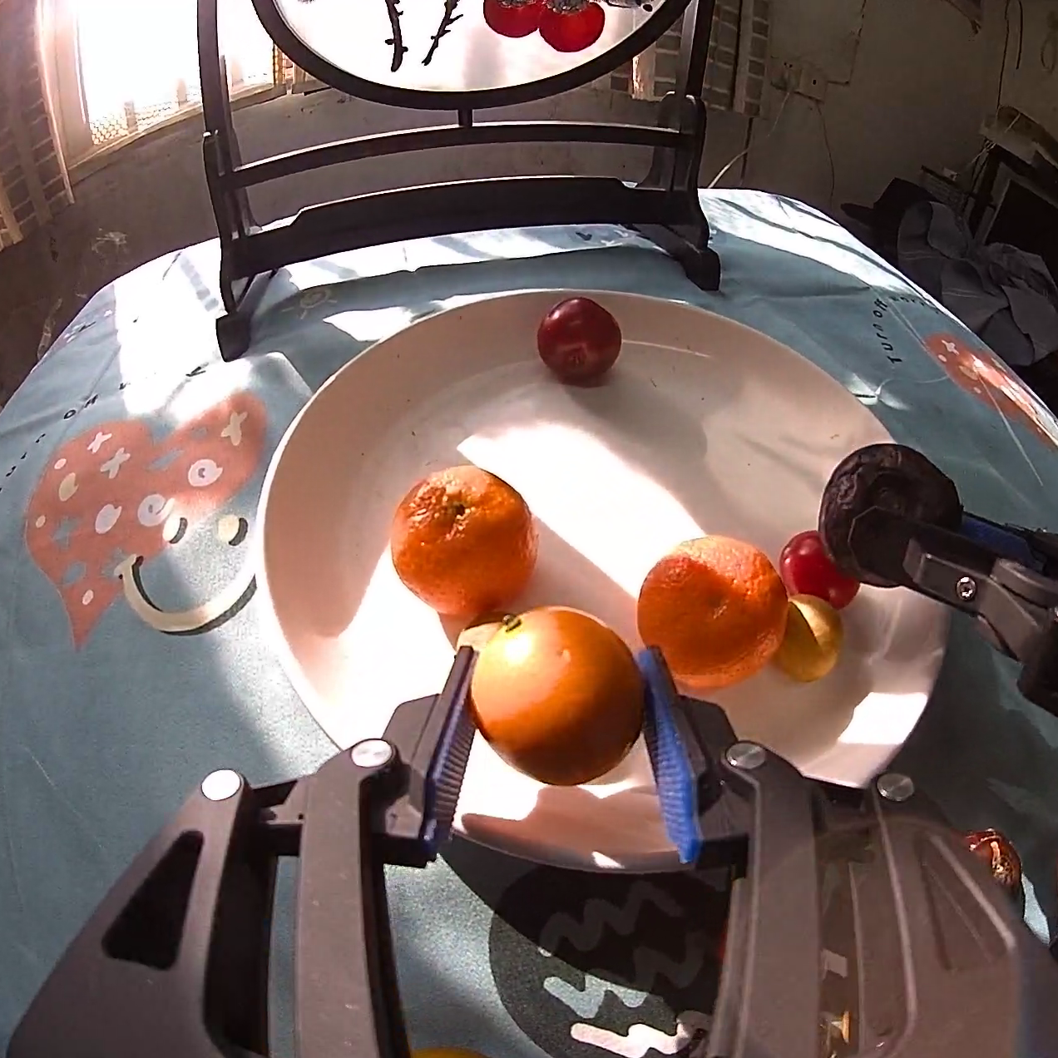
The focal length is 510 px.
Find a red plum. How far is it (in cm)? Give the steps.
Location: (579, 342)
Endpoints: (548, 310), (609, 372)
Apparent span = √((609 - 548)² + (372 - 310)²) = 87 px
True span ≈ 4.1 cm
Depth = focal length · true span / apparent span = 510 · 4.1 / 87 = 24.0 cm
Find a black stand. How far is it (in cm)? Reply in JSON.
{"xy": [456, 183], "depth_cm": 30.4}
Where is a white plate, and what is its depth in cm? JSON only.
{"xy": [357, 465], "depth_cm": 19.4}
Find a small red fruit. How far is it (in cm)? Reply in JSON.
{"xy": [806, 566], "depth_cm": 15.7}
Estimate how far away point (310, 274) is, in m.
0.33
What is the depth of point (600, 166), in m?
0.84
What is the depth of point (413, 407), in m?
0.22
